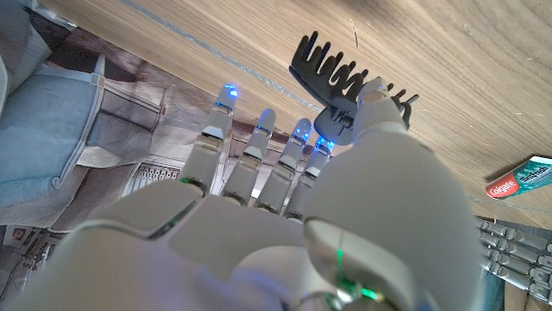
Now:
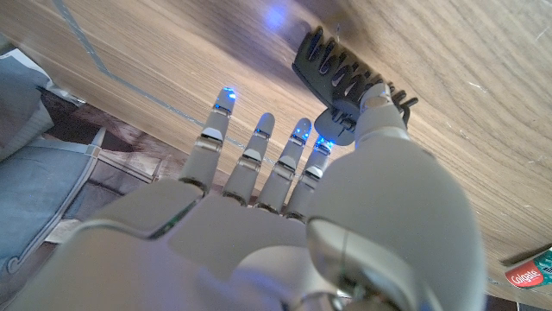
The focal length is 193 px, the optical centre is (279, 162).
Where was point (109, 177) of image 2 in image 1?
[119, 107]
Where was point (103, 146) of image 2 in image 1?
[106, 75]
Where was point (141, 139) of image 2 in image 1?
[142, 68]
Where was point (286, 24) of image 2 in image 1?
out of view
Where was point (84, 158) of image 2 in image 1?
[91, 88]
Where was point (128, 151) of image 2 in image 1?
[132, 81]
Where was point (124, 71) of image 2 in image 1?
out of view
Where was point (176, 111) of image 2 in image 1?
[174, 28]
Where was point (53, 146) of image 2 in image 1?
[59, 74]
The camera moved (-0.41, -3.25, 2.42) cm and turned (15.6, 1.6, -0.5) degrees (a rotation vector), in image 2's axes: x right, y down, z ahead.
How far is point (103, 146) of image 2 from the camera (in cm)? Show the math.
In image 1: (106, 75)
Lens distortion: small, but non-square pixels can throw off triangulation
Depth ~ 50.9 cm
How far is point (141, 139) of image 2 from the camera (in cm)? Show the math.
In image 1: (142, 68)
Lens distortion: small, but non-square pixels can throw off triangulation
Depth ~ 54.7 cm
